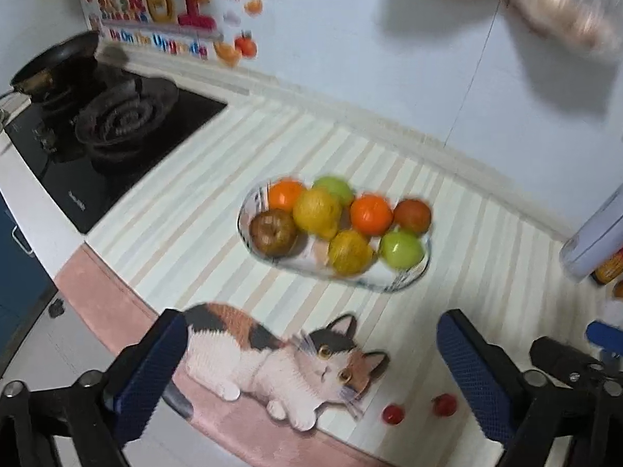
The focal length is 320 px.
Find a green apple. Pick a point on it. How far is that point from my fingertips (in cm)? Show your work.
Where the fingertips would meet: pixel (310, 302), depth ~ 13.1 cm
Green apple: pixel (401, 250), depth ~ 39.7 cm
Ahead = object depth - fingertip depth = 39.7 - 13.1 = 26.6 cm
Right of the fingertips ~ 11.8 cm
Down from the fingertips ~ 0.5 cm
Total distance = sqrt(ahead**2 + right**2 + down**2) = sqrt(26.6**2 + 11.8**2 + 0.5**2) = 29.1 cm
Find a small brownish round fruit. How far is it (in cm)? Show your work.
Position in the image: (272, 229)
Edge pixels: (266, 210), (282, 256)
Size in pixels = sqrt((282 - 266)**2 + (256 - 210)**2) = 49 px
Real size ~ 6.0 cm
Depth = focal length * real size / size in pixels = 320 * 6.0 / 49 = 39.2 cm
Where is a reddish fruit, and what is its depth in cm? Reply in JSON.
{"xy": [393, 413], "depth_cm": 31.1}
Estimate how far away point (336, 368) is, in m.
0.358
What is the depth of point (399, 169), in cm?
55.2
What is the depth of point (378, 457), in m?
0.292
